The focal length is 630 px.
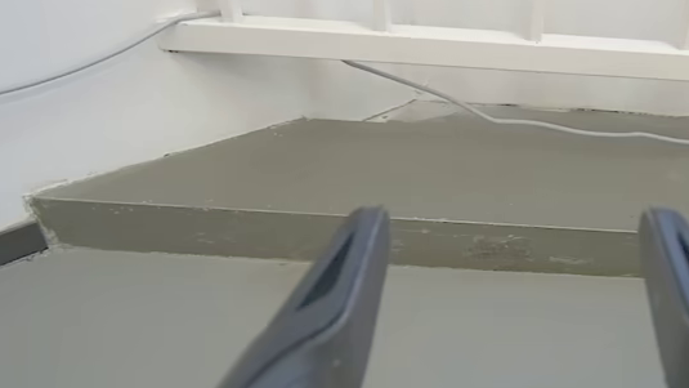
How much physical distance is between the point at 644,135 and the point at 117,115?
2.517 feet

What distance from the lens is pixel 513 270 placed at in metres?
0.816

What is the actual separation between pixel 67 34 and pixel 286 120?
1.090 ft

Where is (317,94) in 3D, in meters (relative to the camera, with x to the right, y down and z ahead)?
(-0.039, -0.162, 1.058)

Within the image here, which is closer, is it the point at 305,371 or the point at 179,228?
the point at 305,371

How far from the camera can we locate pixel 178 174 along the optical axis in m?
0.949

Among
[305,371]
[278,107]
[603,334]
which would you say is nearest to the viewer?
[305,371]

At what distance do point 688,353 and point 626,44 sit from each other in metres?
0.786

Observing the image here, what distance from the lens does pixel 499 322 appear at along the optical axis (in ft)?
2.439

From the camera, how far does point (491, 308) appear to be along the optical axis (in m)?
0.767

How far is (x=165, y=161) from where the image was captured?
98.2 centimetres

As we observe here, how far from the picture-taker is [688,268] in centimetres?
8.4

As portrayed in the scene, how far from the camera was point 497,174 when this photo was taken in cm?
88.2

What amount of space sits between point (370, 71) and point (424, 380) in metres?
0.508

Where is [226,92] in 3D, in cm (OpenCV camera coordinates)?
(-16.6, -15.0, 98.6)

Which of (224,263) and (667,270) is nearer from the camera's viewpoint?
(667,270)

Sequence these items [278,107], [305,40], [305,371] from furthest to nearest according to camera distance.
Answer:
[278,107] > [305,40] > [305,371]

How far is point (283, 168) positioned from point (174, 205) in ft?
0.498

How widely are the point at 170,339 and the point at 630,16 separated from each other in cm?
83.6

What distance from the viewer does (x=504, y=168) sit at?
0.892 metres

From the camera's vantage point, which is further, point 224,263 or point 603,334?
point 224,263

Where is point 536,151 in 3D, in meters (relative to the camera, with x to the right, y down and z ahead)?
(0.289, -0.066, 0.920)

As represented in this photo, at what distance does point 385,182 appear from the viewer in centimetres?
89.0
